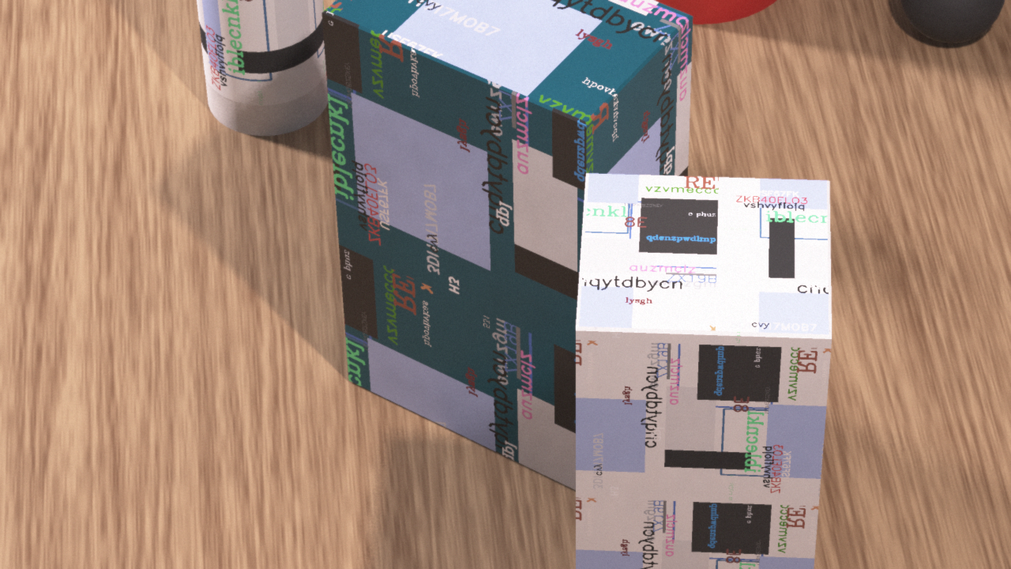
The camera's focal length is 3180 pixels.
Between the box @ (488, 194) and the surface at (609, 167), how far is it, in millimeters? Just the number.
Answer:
42
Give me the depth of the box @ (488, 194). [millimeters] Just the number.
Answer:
980
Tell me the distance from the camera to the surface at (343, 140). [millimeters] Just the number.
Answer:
1006
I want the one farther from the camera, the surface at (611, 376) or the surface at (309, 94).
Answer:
surface at (309, 94)
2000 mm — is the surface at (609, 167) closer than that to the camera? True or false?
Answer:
true
